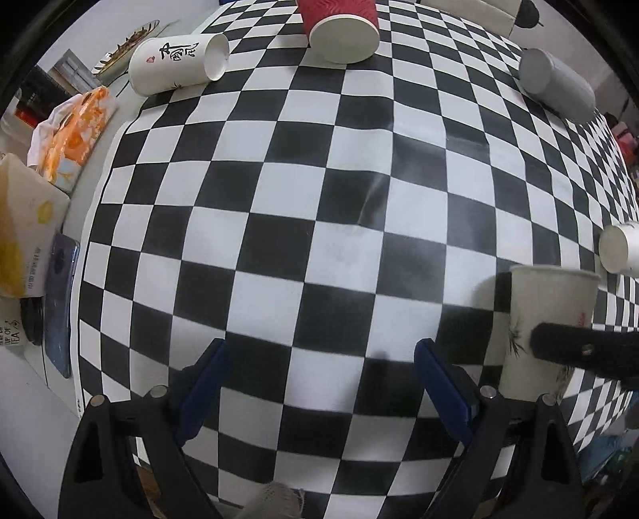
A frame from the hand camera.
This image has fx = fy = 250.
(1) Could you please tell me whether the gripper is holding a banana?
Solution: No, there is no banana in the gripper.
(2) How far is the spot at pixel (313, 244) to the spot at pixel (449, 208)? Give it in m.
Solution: 0.112 metres.
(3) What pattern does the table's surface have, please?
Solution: A black and white checkered pattern
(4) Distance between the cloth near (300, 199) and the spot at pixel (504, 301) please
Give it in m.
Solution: 0.186 metres.
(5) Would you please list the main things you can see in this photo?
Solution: I can see several paper cups, a table covering, an orange and white packet, and dark gripper jaws.
